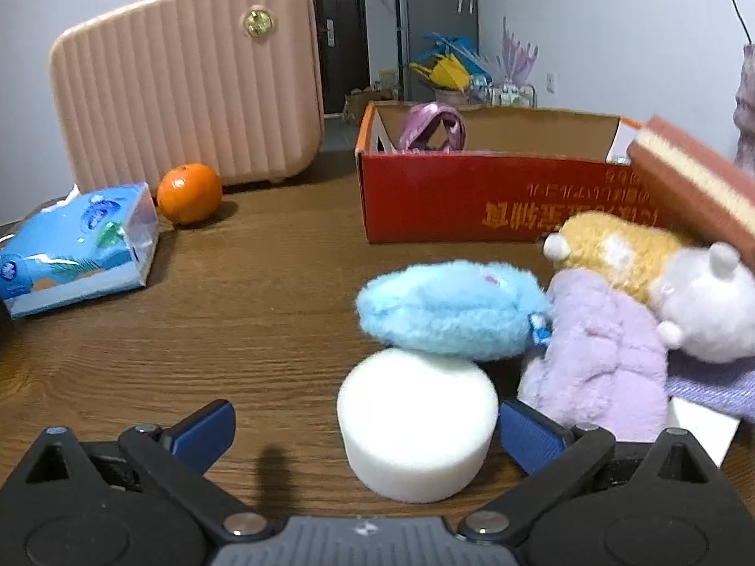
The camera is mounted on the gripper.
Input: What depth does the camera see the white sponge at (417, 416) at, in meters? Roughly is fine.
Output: 0.14
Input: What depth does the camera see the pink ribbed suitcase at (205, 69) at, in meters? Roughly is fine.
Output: 0.34
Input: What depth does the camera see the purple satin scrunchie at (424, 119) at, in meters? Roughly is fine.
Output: 0.29
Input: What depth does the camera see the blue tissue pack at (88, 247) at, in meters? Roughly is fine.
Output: 0.25
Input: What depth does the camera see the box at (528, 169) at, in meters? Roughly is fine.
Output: 0.26
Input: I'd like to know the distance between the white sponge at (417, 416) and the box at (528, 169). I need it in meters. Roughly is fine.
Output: 0.20
